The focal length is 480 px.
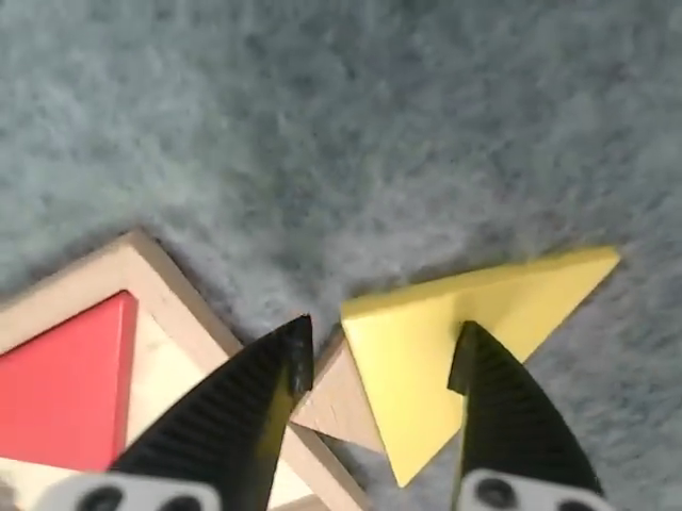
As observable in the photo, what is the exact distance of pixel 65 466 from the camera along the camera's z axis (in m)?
0.135

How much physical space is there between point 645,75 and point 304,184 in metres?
0.070

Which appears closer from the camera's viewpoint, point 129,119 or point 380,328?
point 129,119

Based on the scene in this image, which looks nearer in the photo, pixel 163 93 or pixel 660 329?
pixel 163 93

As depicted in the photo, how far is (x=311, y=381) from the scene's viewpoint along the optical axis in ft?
0.405

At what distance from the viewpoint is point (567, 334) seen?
4.92 inches

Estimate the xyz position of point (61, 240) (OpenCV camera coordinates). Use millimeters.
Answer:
(-66, -4, 109)

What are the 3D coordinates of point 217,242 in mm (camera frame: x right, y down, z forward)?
(-30, -3, 110)

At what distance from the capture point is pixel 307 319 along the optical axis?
119 mm

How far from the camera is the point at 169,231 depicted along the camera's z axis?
4.28 inches

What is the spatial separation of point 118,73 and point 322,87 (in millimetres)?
38

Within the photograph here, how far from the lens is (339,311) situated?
121 mm

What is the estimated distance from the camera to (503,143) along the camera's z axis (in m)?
0.099

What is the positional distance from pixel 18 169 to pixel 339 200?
0.067 metres

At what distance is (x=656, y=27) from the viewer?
0.088 m

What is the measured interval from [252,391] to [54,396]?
0.059 m

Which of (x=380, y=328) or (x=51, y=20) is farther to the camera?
(x=380, y=328)

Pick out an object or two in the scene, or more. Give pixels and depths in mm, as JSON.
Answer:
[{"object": "flat yellow triangle", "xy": [426, 341], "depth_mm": 123}, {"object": "square wooden tray", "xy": [176, 293], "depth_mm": 110}]
